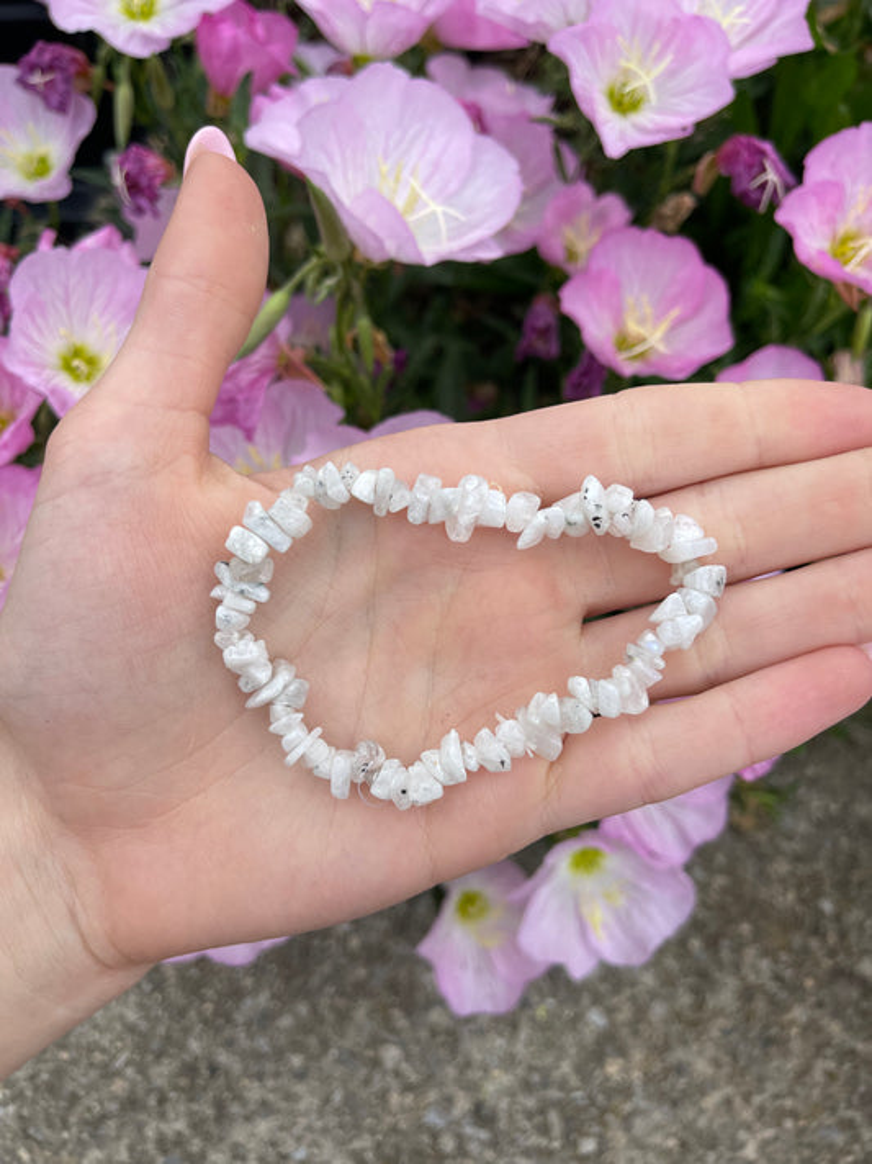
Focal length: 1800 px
### What distance is the beaded bracelet from the camera at? Write numbers in words.
Thirty centimetres

### What is the real-world size of the beaded bracelet at its longest? Write numbers in words.
Nine centimetres

### So how far away from us is the pink flower at (408, 169) in this picture? Write numbers in words.
Thirty-two centimetres

